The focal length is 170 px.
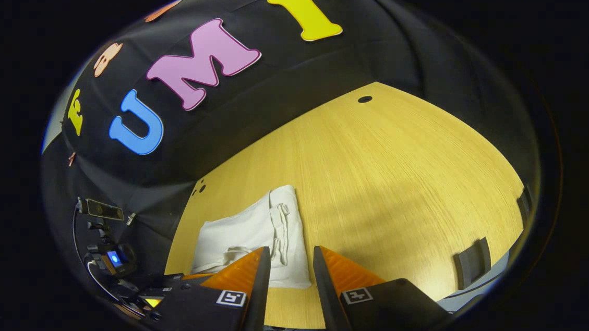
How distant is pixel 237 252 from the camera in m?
0.294

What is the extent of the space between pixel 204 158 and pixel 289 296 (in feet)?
2.557

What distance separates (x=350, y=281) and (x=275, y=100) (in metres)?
0.656

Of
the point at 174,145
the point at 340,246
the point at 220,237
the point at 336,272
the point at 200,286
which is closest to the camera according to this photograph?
the point at 200,286

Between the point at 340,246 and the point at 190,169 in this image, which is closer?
the point at 340,246

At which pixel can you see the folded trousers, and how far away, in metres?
(245, 231), 0.338 metres

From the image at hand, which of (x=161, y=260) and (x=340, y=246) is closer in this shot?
(x=340, y=246)

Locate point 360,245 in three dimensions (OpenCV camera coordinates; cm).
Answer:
(10.5, 13.8, 21.9)

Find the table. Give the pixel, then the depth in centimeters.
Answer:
[396, 168], 28.1 centimeters

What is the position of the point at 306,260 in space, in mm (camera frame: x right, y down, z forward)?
(22, 179, 237)

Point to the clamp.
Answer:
(470, 262)

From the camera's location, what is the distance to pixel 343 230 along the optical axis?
0.258m

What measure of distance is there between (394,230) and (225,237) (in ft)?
1.209

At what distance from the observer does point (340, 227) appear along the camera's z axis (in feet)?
0.865

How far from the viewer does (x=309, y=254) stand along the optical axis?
0.834 feet

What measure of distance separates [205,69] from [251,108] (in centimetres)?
26.1

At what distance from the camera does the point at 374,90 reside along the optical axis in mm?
545

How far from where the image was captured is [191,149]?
701 millimetres

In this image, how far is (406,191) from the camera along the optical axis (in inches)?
9.33

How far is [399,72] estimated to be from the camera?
0.521m
